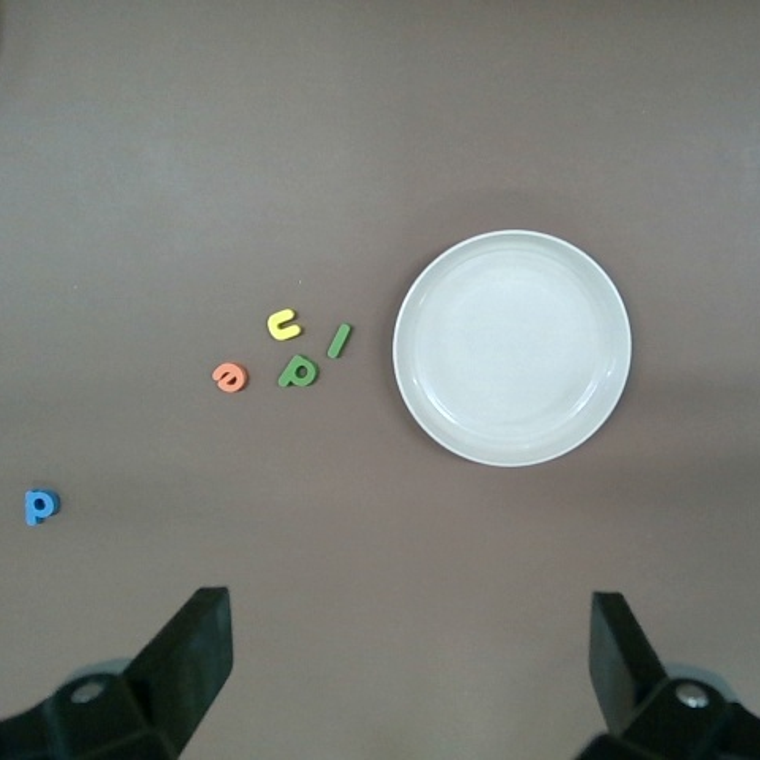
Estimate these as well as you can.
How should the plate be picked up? Gently, by the rim
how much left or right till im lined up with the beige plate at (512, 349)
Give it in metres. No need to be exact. 0.06 right
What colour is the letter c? The letter c is yellow.
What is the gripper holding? The gripper isn't holding anything.
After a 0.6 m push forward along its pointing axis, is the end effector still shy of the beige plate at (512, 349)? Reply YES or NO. NO
